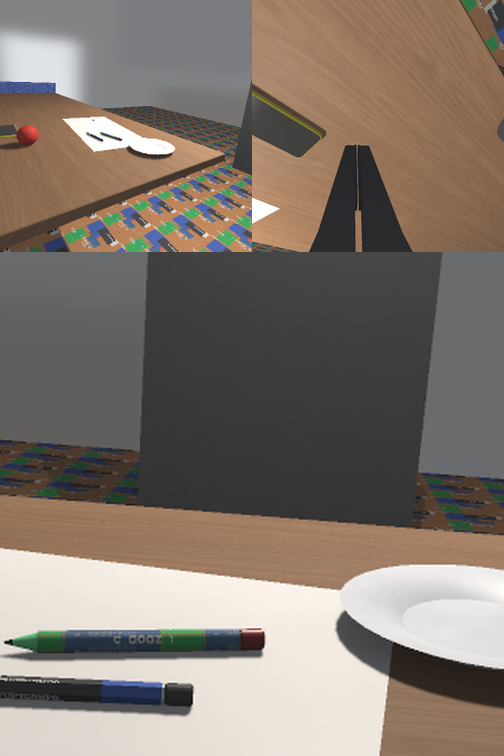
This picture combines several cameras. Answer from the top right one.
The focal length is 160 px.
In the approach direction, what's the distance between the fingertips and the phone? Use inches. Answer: 4.6 inches forward.
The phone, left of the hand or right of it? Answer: Left, I think.
